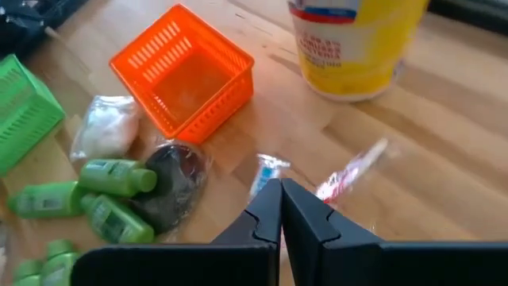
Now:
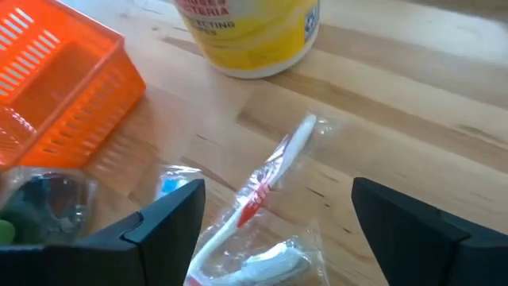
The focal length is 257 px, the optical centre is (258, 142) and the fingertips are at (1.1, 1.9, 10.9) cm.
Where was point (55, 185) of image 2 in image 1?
[182, 154]
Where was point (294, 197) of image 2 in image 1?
[360, 200]
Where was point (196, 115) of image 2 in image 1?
[290, 122]
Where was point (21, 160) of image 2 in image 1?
[178, 135]
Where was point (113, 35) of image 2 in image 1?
[246, 56]
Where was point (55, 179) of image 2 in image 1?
[182, 150]
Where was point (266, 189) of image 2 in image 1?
[340, 190]
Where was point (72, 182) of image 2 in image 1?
[194, 154]
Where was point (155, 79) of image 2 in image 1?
[260, 88]
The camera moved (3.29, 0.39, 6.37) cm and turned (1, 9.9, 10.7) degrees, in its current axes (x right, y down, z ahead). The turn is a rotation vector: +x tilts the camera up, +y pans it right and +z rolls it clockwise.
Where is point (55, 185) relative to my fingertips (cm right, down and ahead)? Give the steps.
Match in image 1: (182, 154)
Lens distortion: small
Without the rotation = (182, 154) rotated by (-1, -9.9, -10.7) degrees = (135, 179)
Shift in x = 135 - 55 = 80 px
Pixels from centre = 135 - 258 = -123 px
Depth = (focal length * move right - pixels from centre * move ahead) / shift = (257 * 3.29 - (-123) * 6.37) / 80 = (845.53 - (-783.51)) / 80 = 1629.04 / 80 = 20.4 cm
Right of the camera: about -16.4 cm
Down from the camera: about 3.5 cm
Offset = (right, down, depth) - fingertips = (-16.4, 3.5, 20.4) - (1.1, 1.9, 10.9) = (-17.5, 1.6, 9.5) cm
Is that point where the fingertips would close? no
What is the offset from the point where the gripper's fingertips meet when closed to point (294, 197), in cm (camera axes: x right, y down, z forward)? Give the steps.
Match in image 1: (360, 200)
Lens distortion: small
Without the rotation = (360, 200) rotated by (-1, -9.9, -10.7) degrees = (321, 186)
Shift in x = 321 - 294 = 27 px
Pixels from centre = 321 - 258 = 63 px
Depth = (focal length * move right - pixels from centre * move ahead) / shift = (257 * 3.29 - 63 * 6.37) / 27 = (845.53 - 401.31) / 27 = 444.22 / 27 = 16.5 cm
Right of the camera = (x - centre x) * depth / focal length = (294 - 258) * 16.5 / 257 = 2.3 cm
Down from the camera = (y - centre y) * depth / focal length = (197 - 142) * 16.5 / 257 = 3.5 cm
Offset = (right, down, depth) - fingertips = (2.3, 3.5, 16.5) - (1.1, 1.9, 10.9) = (1.2, 1.6, 5.6) cm
Is that point where the fingertips would close? no
